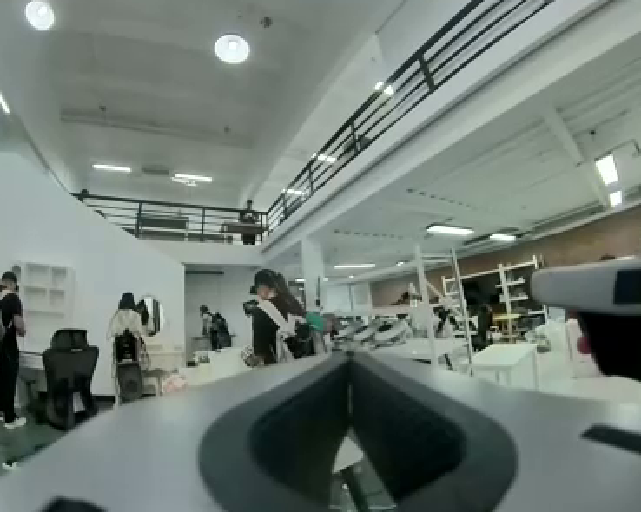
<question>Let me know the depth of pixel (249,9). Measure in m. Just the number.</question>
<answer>3.25</answer>
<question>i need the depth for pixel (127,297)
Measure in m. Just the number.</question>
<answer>3.11</answer>
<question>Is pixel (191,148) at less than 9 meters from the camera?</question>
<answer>yes</answer>
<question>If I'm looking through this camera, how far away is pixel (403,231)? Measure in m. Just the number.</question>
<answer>5.31</answer>
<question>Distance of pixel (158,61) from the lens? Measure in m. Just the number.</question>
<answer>4.00</answer>
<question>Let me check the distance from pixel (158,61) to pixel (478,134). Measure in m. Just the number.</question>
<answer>5.83</answer>
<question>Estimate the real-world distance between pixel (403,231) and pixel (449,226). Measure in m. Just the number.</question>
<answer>1.48</answer>
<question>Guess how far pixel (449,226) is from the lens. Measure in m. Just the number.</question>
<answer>3.86</answer>
